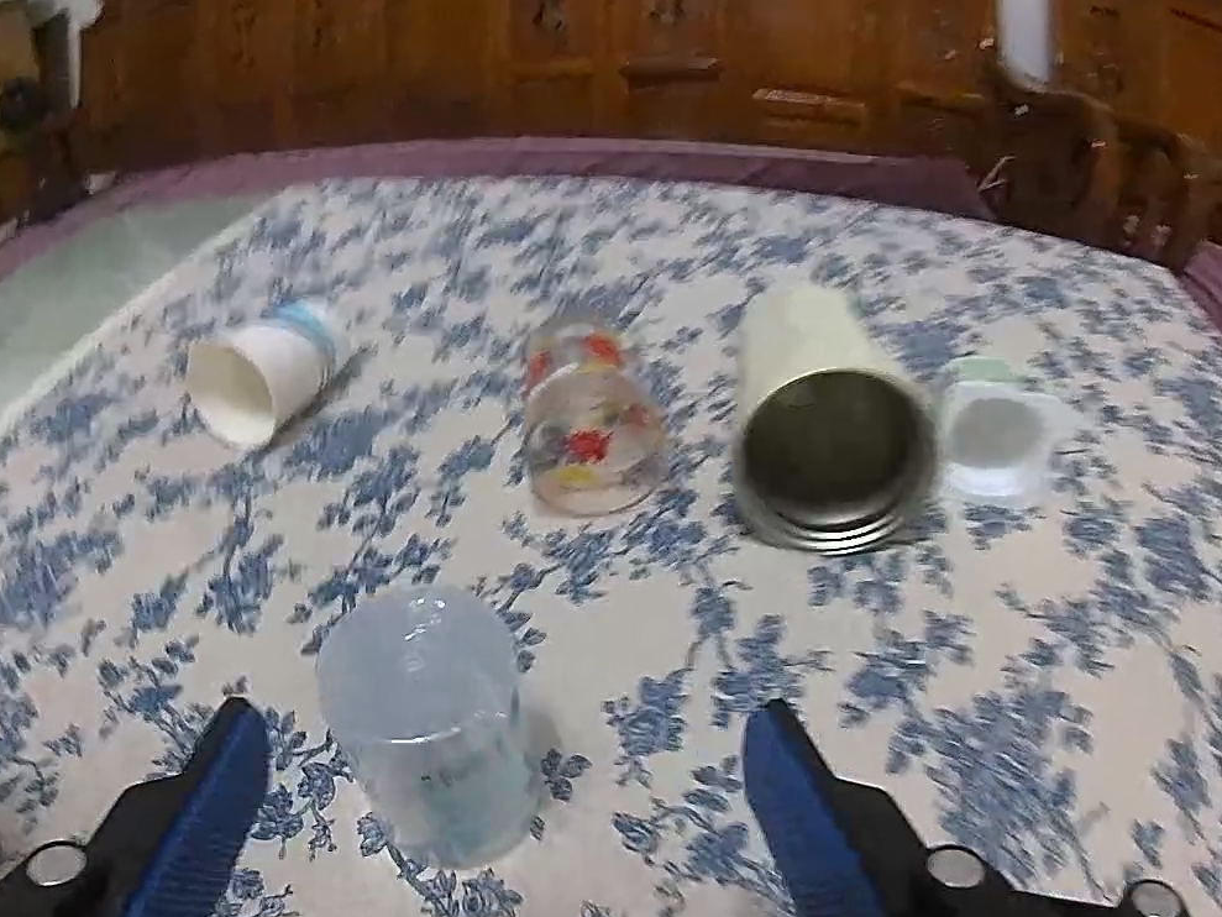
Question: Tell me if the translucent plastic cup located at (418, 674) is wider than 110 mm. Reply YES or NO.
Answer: NO

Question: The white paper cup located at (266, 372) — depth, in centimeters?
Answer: Approximately 39.1 cm.

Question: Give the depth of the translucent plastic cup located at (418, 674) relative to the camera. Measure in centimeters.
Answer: 19.9 cm from the camera.

